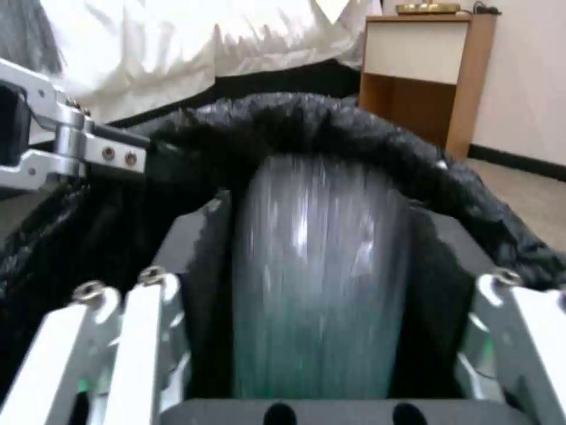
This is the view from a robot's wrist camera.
Estimate depth: point (96,245). In cm, please. A rough figure will do. Digits only. 16
Estimate the distance that separates point (59,283) and point (75,201). In cm, please. A rough figure will do. Digits only. 3
how far is it point (96,245) to point (243,90)
In cm, please. A rough figure will do. Digits only. 78
i need the depth for point (480,148)
In cm, please. A rough figure will do. Digits only. 127
